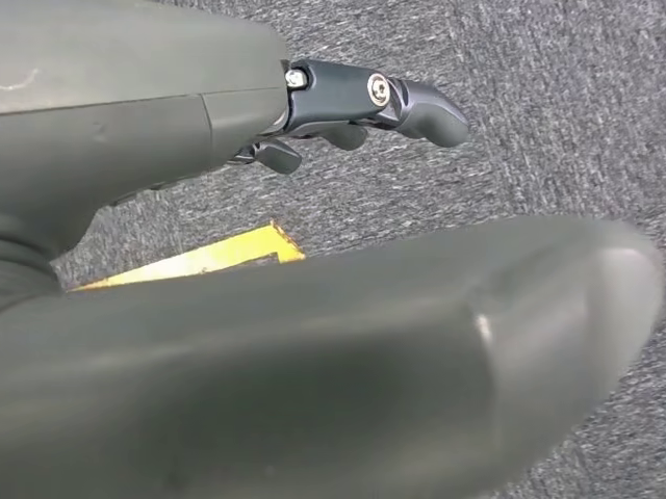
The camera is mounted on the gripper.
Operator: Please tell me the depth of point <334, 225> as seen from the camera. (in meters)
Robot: It's about 0.403 m away.
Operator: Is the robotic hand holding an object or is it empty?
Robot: The robotic hand appears to be empty.
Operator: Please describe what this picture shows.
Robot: The picture shows a dark grey robotic hand with jointed fingers above a grey carpeted floor, with an angled yellow marking partly visible behind it.
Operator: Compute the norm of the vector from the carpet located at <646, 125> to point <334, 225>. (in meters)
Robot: The distance is about 0.284 m.
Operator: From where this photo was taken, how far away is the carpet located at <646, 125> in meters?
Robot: About 0.371 m from the camera.
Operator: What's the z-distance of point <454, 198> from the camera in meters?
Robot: Its depth is about 0.390 m.
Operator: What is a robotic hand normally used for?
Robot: A robotic hand is normally used for grasping and manipulating objects.
